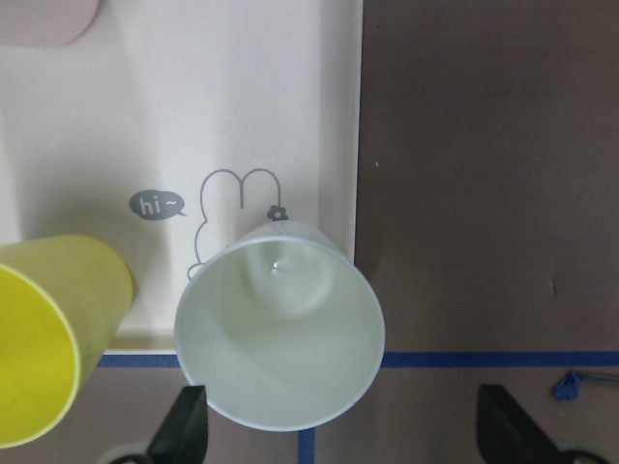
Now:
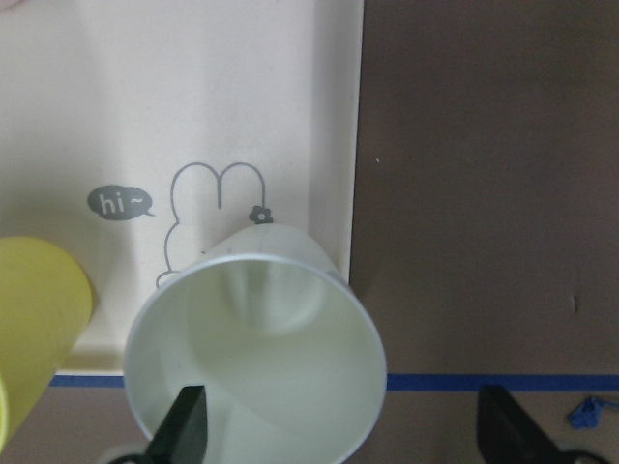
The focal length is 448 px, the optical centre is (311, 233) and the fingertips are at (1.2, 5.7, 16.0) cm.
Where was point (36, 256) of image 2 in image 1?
[87, 251]
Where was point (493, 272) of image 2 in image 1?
[481, 260]
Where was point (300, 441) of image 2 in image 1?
[315, 399]
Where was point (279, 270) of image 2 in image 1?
[293, 259]
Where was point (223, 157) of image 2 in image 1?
[245, 164]
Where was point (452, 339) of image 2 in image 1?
[446, 321]
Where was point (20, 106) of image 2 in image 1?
[74, 124]
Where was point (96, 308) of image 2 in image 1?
[135, 297]
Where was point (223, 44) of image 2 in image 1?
[244, 69]
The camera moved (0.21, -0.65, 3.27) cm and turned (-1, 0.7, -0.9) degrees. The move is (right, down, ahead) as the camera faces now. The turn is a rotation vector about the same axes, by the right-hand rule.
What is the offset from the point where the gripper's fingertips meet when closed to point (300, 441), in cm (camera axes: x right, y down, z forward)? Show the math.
In image 1: (315, 399)
Lens distortion: small
Without the rotation = (315, 399) rotated by (1, -0.7, 0.9) degrees = (307, 390)
Disparity in y = 390 - 441 = -51 px
Pixels from centre = 390 - 233 = 157 px
Depth = (focal length · move down - pixels from centre · move ahead) / disparity = (448 · (-0.65) - 157 · 3.27) / (-51) = (-291.2 - 513.39) / (-51) = -804.59 / (-51) = 15.8 cm
Right of the camera = (x - centre x) · depth / focal length = (300 - 311) · 15.8 / 448 = -0.4 cm
Down from the camera = (y - centre y) · depth / focal length = (441 - 233) · 15.8 / 448 = 7.3 cm
Offset = (right, down, depth) - fingertips = (-0.4, 7.3, 15.8) - (1.2, 5.7, 16.0) = (-1.6, 1.6, -0.2) cm
Between the fingers? maybe
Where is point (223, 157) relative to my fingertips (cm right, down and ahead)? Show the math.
In image 1: (245, 164)
Lens distortion: small
Without the rotation = (245, 164) rotated by (1, -0.7, 0.9) degrees = (240, 155)
Disparity in x = 240 - 223 = 17 px
Pixels from centre = 240 - 311 = -71 px
Depth = (focal length · move right - pixels from centre · move ahead) / disparity = (448 · 0.21 - (-71) · 3.27) / 17 = (94.08 - (-232.17)) / 17 = 326.25 / 17 = 19.2 cm
Right of the camera = (x - centre x) · depth / focal length = (223 - 311) · 19.2 / 448 = -3.8 cm
Down from the camera = (y - centre y) · depth / focal length = (157 - 233) · 19.2 / 448 = -3.3 cm
Offset = (right, down, depth) - fingertips = (-3.8, -3.3, 19.2) - (1.2, 5.7, 16.0) = (-5.0, -9.0, 3.2) cm
Between the fingers? no
